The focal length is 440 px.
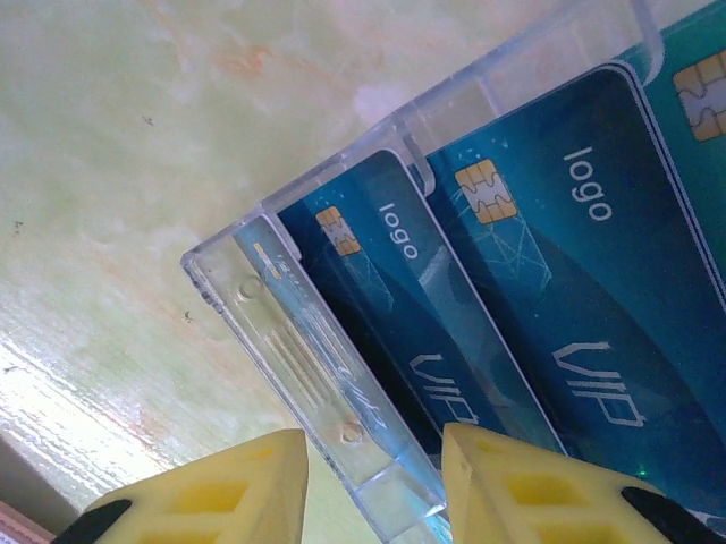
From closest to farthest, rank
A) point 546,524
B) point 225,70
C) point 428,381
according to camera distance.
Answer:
point 546,524 < point 428,381 < point 225,70

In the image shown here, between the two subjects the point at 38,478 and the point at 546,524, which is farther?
the point at 38,478

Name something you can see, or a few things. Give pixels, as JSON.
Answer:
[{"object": "clear plastic rack", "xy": [294, 340]}]

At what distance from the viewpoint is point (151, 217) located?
0.133m

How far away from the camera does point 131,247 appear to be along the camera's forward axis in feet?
0.437

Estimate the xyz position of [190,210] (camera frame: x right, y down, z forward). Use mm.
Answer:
(-54, -19, 135)

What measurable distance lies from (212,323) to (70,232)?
0.049 m

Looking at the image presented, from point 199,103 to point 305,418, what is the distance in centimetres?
10.7

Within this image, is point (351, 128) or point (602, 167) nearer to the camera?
point (602, 167)

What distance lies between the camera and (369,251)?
0.091m

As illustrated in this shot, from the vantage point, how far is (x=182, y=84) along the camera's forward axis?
13.0 centimetres

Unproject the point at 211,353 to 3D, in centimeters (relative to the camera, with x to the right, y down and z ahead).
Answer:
(-5.0, 2.6, 14.2)

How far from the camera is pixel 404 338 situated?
10.1 cm

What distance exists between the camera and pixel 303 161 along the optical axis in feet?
0.458

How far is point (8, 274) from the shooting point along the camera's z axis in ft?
0.419

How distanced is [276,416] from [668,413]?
11.3 cm

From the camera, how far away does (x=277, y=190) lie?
13.9 centimetres

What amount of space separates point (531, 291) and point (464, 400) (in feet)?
0.106
